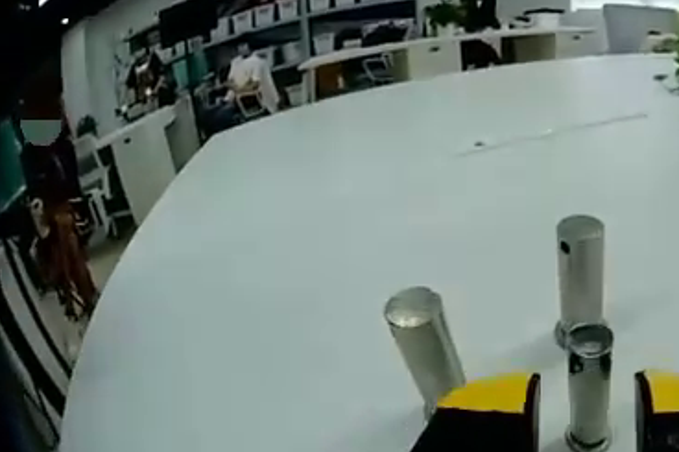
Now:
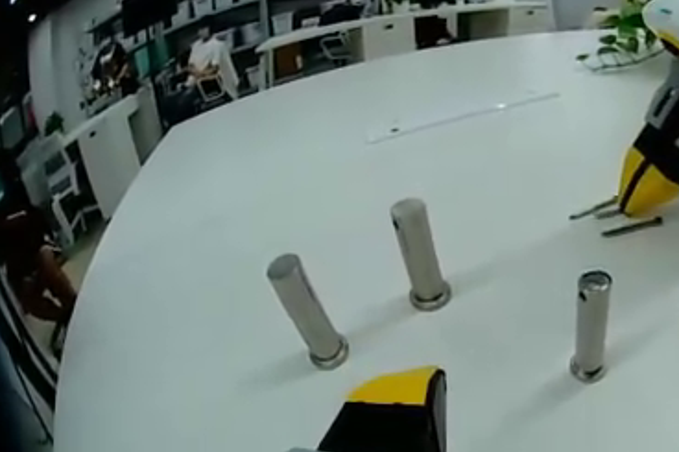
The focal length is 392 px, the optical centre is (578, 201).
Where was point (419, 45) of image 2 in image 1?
[466, 67]
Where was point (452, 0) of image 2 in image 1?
[497, 25]
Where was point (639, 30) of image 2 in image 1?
out of view
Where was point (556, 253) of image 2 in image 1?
out of view
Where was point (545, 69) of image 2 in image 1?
[620, 89]
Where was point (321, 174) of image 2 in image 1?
[400, 188]
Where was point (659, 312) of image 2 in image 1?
out of view
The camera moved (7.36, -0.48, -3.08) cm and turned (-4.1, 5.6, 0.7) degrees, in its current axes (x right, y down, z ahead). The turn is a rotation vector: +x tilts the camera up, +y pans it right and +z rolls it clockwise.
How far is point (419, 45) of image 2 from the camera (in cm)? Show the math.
Match in image 1: (466, 67)
Lens distortion: too large to triangulate
Depth by eye ≈ 339.0 cm
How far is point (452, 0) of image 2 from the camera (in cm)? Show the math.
Match in image 1: (497, 25)
Lens distortion: too large to triangulate
Depth by eye ≈ 333.5 cm
